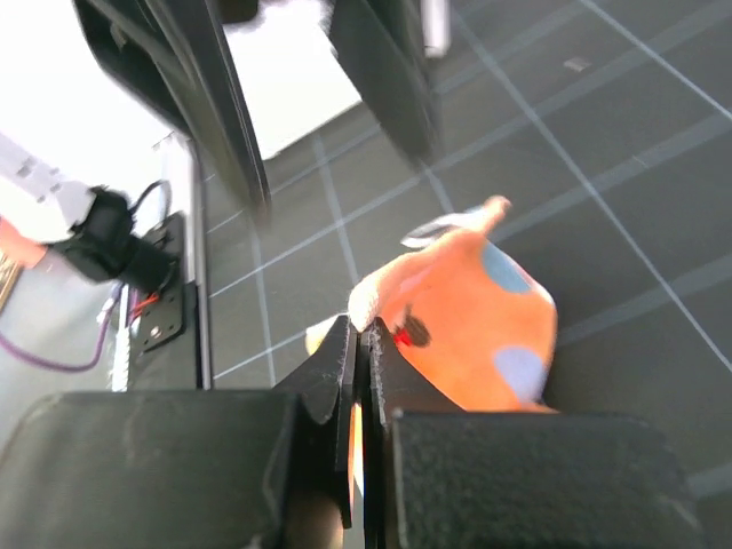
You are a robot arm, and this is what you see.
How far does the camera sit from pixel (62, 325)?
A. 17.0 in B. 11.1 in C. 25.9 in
C.
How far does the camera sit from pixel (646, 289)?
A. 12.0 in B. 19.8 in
A.
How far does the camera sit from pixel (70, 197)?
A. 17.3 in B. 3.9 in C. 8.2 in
A.
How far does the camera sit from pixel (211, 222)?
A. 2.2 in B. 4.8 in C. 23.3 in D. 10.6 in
C.
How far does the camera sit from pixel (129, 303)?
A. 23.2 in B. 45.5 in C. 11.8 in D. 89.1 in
A.
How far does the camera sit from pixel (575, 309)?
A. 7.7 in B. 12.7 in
B.
